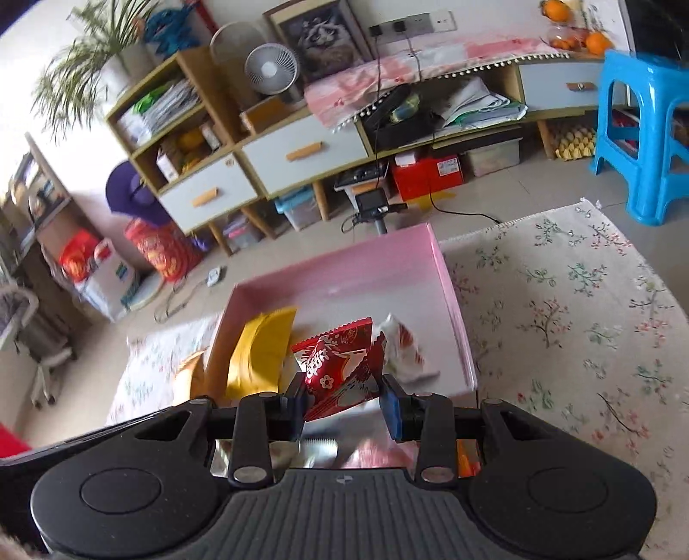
| farther target (the spot at 372,359, the spot at 481,348) | spot at 481,348 |
| closer one (the spot at 186,424, the spot at 314,40) | spot at 186,424 |
| the spot at 463,263 z distance from camera (cm) | 33.6 |
| the spot at 107,271 depth value (cm) | 132.1 |
| measured depth of the spot at 514,110 (cm) | 76.6 |
| line length the spot at 314,40 to the spot at 107,271 (cm) | 144.2 |
